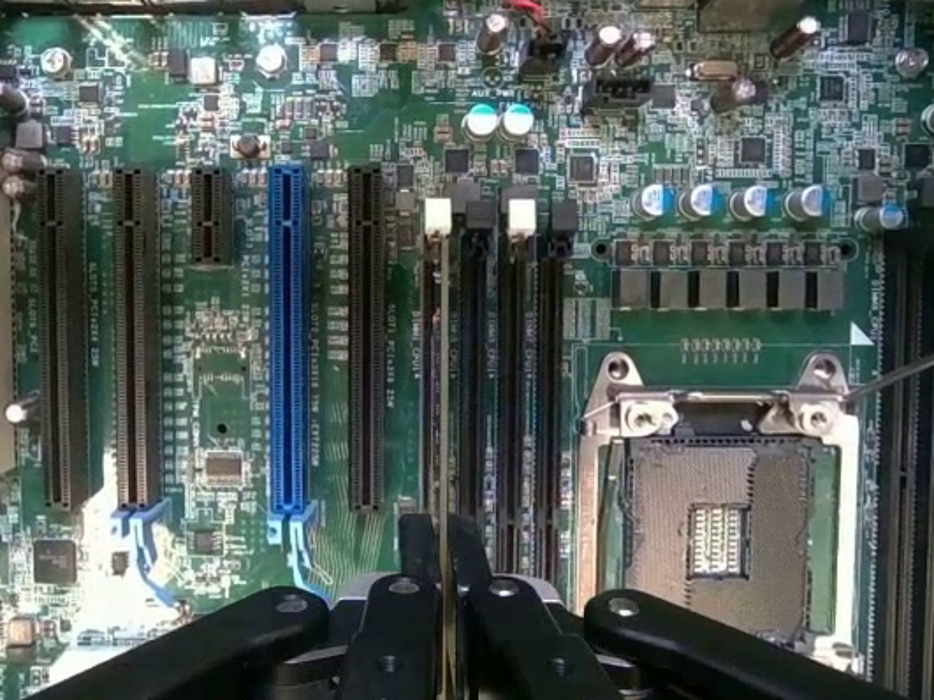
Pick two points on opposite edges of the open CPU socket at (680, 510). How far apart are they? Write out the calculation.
Actual size ≈ 7.6 cm
Edges: (581, 510), (857, 510)
Size in the image = 857 - 581 = 276 px
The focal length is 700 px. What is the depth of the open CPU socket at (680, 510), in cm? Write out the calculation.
Distance from the camera = focal length * actual size / size in the image = 700 * 7.6 / 276 = 19.3 cm
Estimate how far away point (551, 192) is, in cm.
18.6
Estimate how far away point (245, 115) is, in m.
0.186
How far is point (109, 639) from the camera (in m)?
0.192
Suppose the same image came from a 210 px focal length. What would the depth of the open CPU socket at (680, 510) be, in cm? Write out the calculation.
Distance from the camera = focal length * actual size / size in the image = 210 * 7.6 / 276 = 5.8 cm
